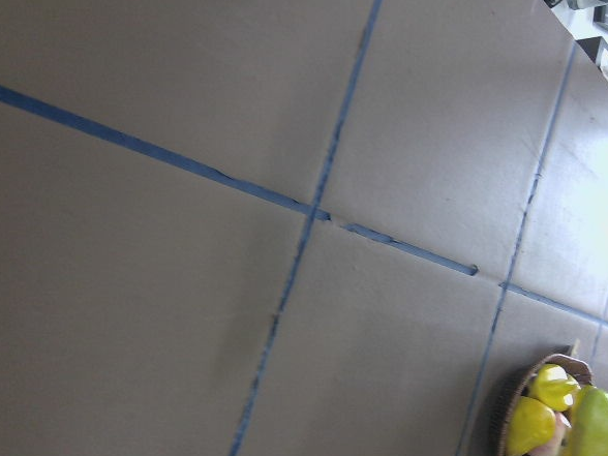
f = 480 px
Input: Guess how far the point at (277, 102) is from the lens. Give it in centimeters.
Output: About 43.4 cm from the camera.
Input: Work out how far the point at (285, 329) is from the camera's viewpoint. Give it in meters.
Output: Roughly 0.473 m from the viewpoint.
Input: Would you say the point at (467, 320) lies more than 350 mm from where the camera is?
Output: Yes
